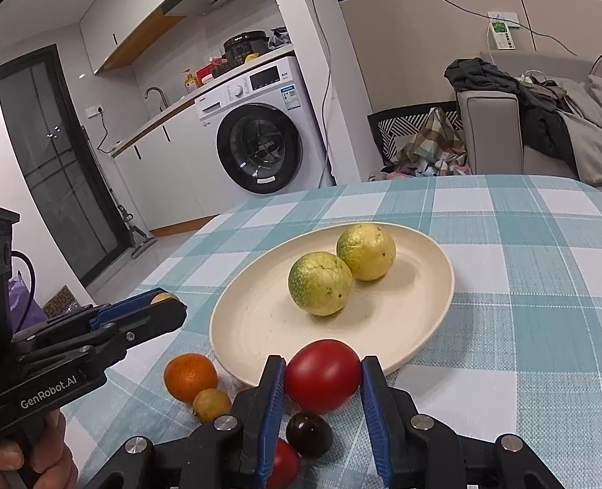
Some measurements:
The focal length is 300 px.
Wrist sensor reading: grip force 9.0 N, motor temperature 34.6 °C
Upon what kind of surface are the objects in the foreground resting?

They rest on a table covered with a blue-green and white checked cloth.

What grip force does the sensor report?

9.0 N

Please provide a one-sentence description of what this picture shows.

A gripper holds a shiny red, tomato-like object beside a cream-colored plate bearing two green-yellow fruits, with other small round items nearby and a washing machine in the background.

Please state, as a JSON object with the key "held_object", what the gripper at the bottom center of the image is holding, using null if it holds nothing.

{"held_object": "red tomato"}

Tell me by how much the point at (323,164) is farther from the camera than the dark plum at (309,435). (Unit: centimetres) No need to be exact. Say it as you would aloud.

one hundred forty centimetres

